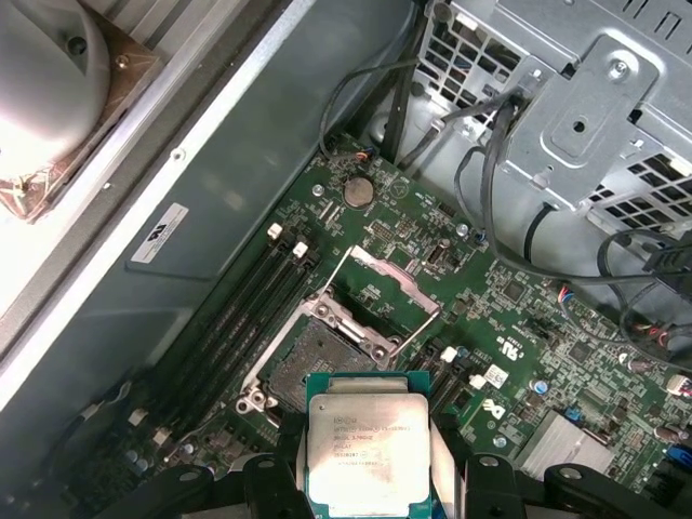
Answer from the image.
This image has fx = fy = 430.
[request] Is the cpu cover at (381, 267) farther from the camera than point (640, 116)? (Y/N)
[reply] Y
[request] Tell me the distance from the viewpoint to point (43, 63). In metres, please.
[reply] 0.267
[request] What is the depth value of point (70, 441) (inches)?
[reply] 9.5
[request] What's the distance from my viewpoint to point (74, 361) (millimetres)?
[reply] 194
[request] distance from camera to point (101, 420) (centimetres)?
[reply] 26.4
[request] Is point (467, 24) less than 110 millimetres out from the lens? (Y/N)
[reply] N
